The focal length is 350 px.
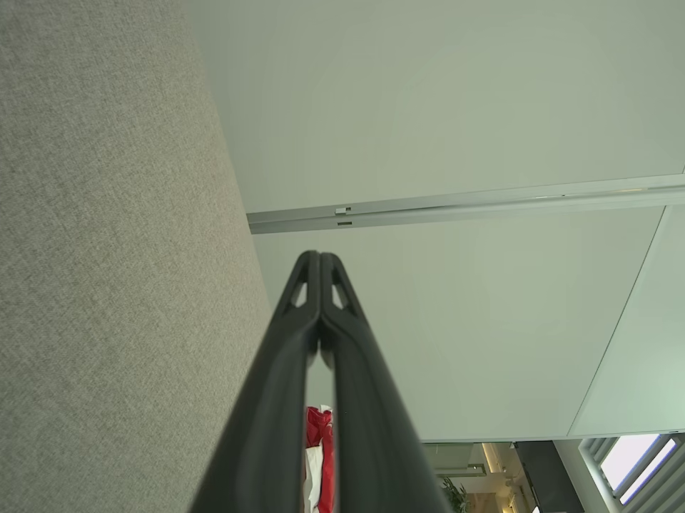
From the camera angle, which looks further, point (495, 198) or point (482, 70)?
point (495, 198)

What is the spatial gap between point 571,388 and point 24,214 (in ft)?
4.09

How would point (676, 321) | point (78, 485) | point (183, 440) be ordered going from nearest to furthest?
point (78, 485)
point (183, 440)
point (676, 321)

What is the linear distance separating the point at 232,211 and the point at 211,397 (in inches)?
7.39

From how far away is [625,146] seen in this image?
0.69m

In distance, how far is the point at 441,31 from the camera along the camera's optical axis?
1.906ft

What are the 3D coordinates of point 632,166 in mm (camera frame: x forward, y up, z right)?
(712, 177, 566)

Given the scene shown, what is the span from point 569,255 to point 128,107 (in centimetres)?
89.1

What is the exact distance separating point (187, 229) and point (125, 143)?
8.6 centimetres

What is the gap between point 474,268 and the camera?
82.7cm

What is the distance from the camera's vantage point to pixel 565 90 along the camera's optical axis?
62.9 cm

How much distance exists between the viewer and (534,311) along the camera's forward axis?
89.9cm

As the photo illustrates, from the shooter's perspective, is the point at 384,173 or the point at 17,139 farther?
the point at 384,173

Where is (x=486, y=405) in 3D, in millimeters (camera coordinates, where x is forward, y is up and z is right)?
(1080, -439, 425)

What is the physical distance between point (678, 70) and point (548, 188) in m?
0.28

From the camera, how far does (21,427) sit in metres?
0.13

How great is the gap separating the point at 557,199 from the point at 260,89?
2.057 feet

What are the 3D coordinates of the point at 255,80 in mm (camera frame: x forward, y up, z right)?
(618, 328, -161)

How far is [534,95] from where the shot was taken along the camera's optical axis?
63.5 cm

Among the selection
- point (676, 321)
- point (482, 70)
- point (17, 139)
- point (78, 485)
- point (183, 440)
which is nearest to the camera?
point (17, 139)

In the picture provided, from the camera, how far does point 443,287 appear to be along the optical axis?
85.9 centimetres

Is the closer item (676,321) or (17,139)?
(17,139)

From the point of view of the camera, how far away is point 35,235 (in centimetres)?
14.0
